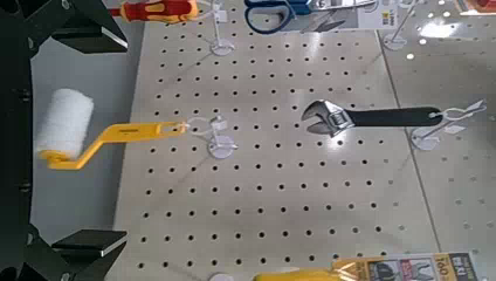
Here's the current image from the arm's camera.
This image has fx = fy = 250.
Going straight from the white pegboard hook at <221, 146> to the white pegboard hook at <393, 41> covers 13 inches.
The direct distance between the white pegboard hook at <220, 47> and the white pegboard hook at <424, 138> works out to 13 inches.
